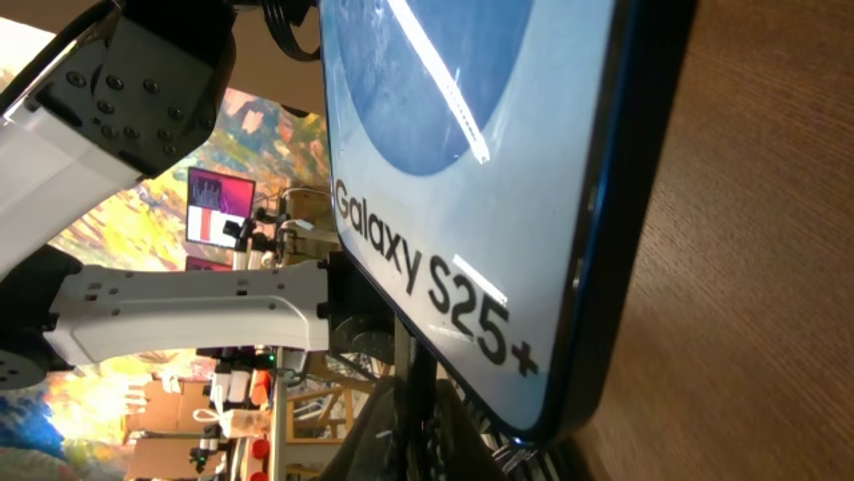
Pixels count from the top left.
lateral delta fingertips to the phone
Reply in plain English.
The left/right gap between the gripper fingers and the phone measures 1.0 cm to the right.
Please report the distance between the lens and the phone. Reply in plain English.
Measured from the camera, the phone is 5.6 cm away.
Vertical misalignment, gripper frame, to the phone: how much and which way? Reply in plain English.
The vertical component of the phone's offset from the gripper axis, in the wrist image, is 6.4 cm up.
